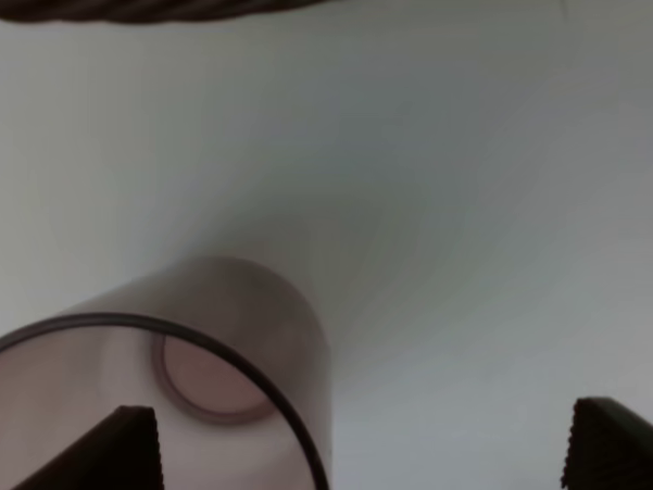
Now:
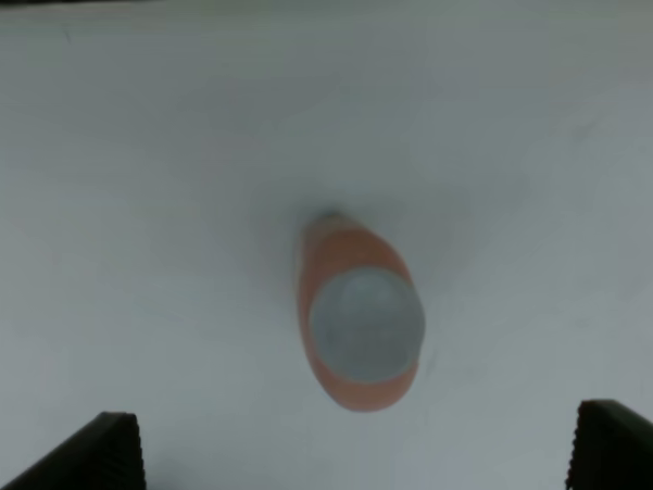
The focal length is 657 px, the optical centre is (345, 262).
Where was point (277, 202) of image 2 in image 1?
out of view
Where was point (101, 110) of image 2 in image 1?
[619, 122]
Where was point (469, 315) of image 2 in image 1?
out of view
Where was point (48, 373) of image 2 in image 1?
[527, 444]
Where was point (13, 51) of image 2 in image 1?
[518, 52]
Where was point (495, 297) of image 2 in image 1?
out of view
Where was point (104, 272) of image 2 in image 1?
[604, 323]
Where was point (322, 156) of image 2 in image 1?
out of view
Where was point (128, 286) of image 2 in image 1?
[631, 340]
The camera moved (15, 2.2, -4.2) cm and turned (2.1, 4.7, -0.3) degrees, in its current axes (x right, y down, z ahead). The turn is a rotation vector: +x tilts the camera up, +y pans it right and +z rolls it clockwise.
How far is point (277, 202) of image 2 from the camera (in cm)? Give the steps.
Same point in image 1: out of view, so can't triangulate
Depth ≈ 24.8 cm
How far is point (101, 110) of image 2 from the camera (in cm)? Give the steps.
Same point in image 1: (619, 122)
Lens distortion: small
Corrected for the turn = (619, 122) rotated by (-2.1, -4.7, 0.3) degrees = (557, 152)
Parallax in x = 557 − 101 = 456 px
Pixels from centre = 557 − 345 = 212 px
Depth = (focal length × move right − pixels from centre × move ahead) / parallax = (657 × 15 − 212 × (-4.2)) / 456 = (9855 − (-890.4)) / 456 = 10745.4 / 456 = 23.6 cm
